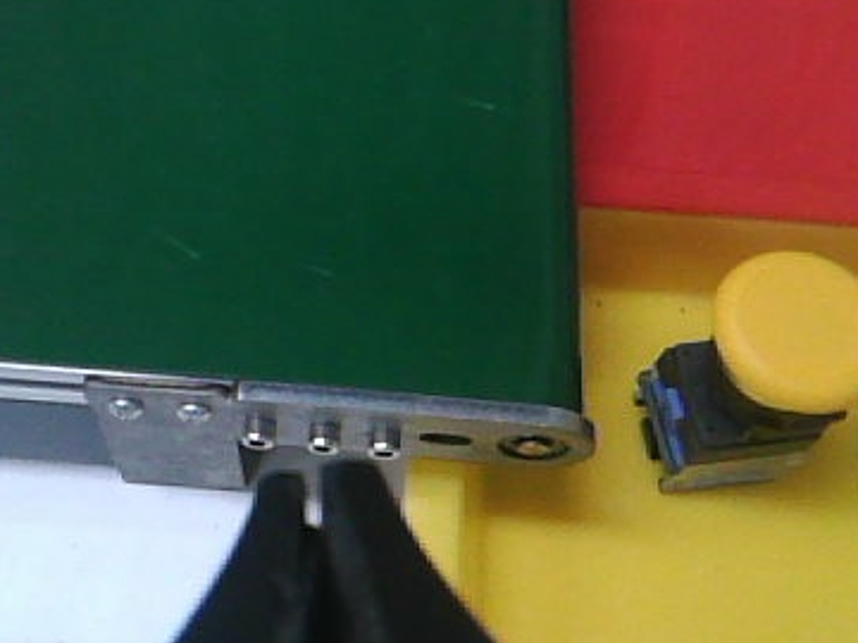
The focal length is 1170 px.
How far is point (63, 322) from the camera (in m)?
0.267
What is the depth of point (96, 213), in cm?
28.0
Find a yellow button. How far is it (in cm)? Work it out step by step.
Position in the image: (801, 329)
Edges: (801, 253), (801, 410)
Apparent size = 410 - 253 = 157 px
Physical size ≈ 3.7 cm
Depth = focal length × physical size / apparent size = 1170 × 3.7 / 157 = 27.6 cm
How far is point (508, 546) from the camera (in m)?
0.311
